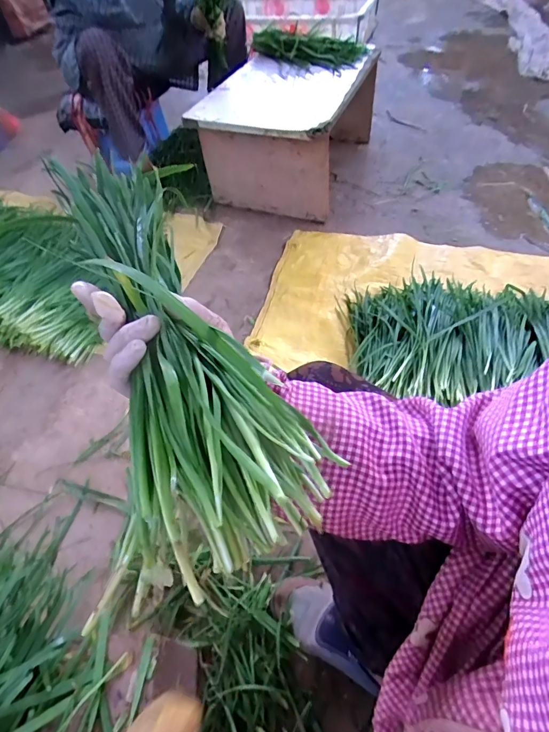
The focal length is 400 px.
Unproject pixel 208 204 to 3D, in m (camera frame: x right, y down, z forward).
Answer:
(-0.211, -0.516, 1.292)

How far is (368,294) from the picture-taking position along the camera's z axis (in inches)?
39.52

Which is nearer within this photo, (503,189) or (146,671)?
(146,671)

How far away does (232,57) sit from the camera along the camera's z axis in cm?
128.2

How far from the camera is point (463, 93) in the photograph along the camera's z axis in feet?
6.04

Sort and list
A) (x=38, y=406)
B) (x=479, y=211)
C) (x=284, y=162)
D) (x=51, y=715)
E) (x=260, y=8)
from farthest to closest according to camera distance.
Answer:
(x=260, y=8), (x=479, y=211), (x=284, y=162), (x=38, y=406), (x=51, y=715)

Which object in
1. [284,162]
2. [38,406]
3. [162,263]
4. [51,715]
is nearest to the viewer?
[162,263]

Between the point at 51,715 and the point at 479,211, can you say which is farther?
the point at 479,211

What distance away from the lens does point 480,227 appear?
1.19 meters

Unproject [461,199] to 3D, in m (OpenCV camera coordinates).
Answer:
(0.603, -0.539, 1.305)

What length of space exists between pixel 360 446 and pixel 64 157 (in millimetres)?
1960

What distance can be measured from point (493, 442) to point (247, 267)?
0.92 m

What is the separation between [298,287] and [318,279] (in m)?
0.06

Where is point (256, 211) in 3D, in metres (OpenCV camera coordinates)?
(-0.056, -0.483, 1.262)

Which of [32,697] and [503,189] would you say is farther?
[503,189]

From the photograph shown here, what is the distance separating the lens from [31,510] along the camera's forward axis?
725 millimetres

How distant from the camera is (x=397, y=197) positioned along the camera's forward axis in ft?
4.35

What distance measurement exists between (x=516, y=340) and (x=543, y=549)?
693 millimetres

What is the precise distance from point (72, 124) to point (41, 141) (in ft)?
1.61

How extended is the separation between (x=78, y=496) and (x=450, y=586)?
64.0 centimetres

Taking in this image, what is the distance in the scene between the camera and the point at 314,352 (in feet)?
2.94

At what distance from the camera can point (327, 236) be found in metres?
1.16

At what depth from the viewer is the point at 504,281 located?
103.3 cm
